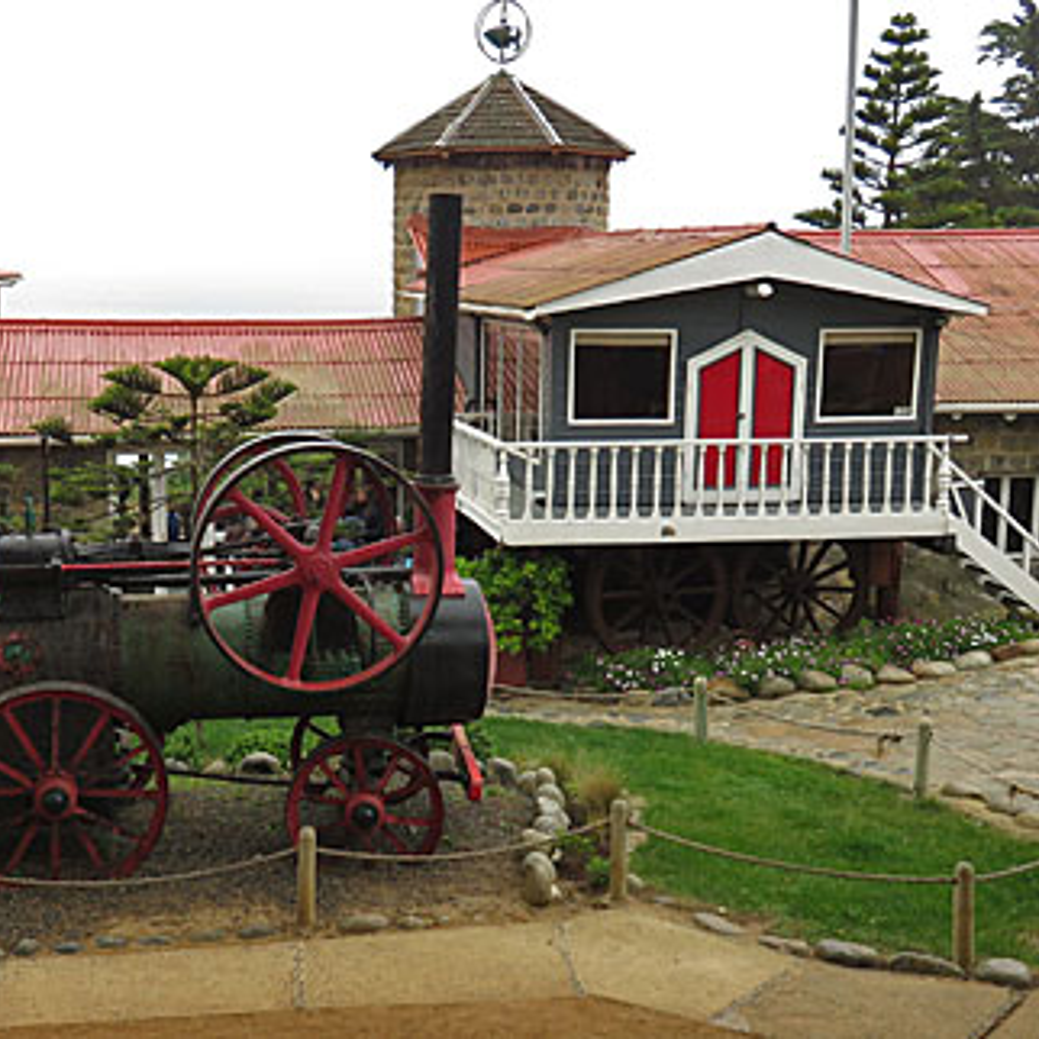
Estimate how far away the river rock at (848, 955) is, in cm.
830.5
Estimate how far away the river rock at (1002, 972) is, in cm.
803.9
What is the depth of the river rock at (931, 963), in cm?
818.8
